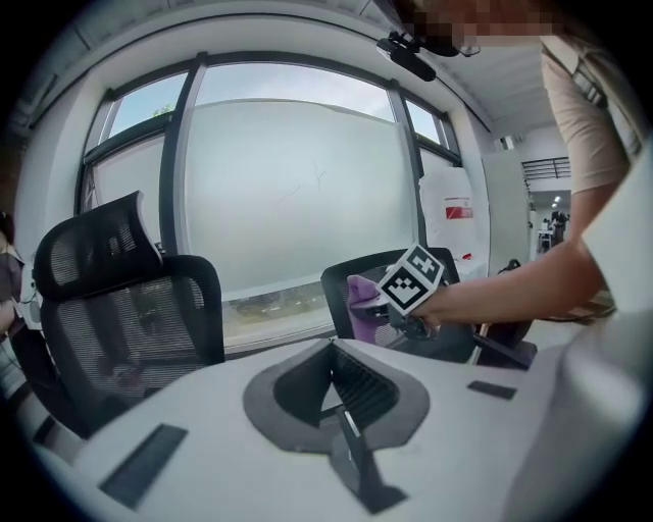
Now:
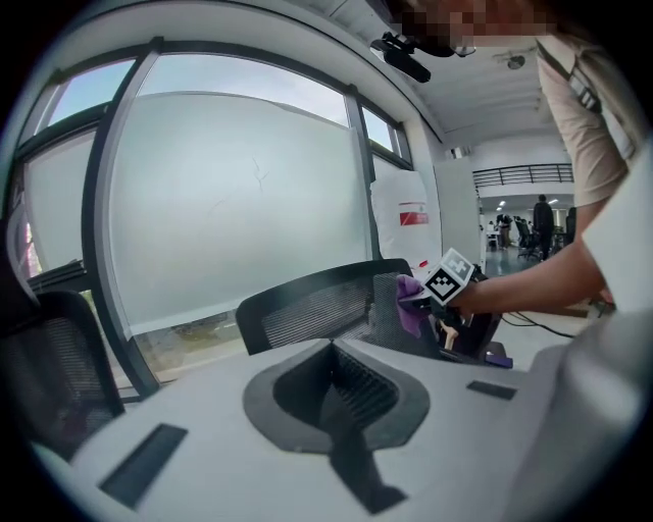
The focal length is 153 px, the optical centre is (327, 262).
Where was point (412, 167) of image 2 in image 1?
[460, 159]
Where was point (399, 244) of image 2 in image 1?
[444, 236]
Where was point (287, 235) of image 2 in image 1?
[341, 225]
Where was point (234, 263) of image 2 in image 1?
[296, 248]
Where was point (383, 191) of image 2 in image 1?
[430, 186]
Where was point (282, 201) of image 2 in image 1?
[337, 195]
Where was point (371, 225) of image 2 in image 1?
[419, 218]
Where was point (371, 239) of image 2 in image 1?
[419, 231]
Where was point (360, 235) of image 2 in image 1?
[408, 227]
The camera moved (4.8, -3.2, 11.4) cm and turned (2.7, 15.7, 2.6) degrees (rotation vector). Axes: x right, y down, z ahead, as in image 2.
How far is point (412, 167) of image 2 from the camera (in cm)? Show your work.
Match in image 1: (460, 159)
Lens distortion: too large to triangulate
Depth ≈ 162.5 cm
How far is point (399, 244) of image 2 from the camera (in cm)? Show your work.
Match in image 1: (444, 236)
Lens distortion: too large to triangulate
Depth ≈ 70.4 cm
